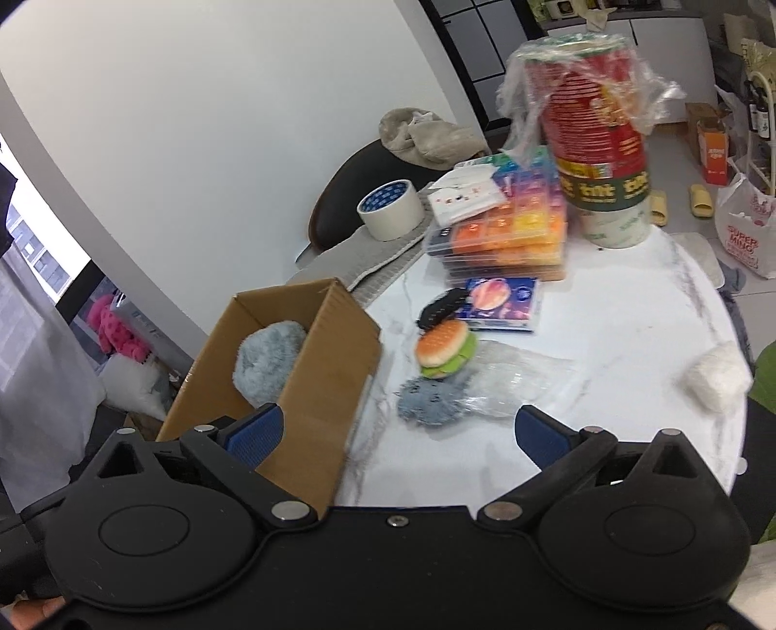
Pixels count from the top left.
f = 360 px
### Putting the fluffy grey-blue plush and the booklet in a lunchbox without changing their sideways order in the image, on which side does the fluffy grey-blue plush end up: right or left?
left

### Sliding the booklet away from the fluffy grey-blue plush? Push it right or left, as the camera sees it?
right

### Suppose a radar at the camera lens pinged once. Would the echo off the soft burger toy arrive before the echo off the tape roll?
yes

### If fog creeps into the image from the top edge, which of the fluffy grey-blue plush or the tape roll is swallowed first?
the tape roll

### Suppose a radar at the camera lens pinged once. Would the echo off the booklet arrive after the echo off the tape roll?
no

